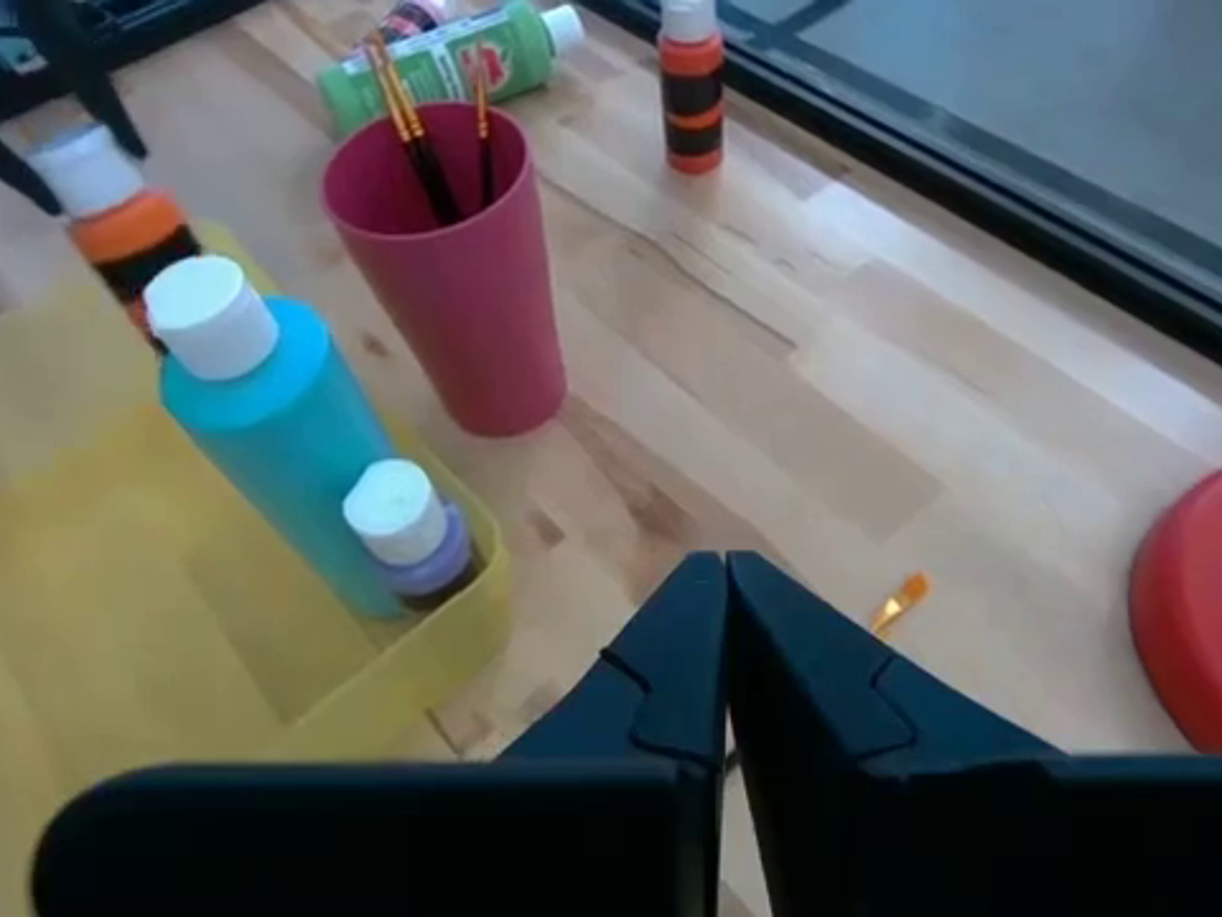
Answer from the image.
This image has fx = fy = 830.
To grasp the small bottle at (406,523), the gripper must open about 2.8 cm.
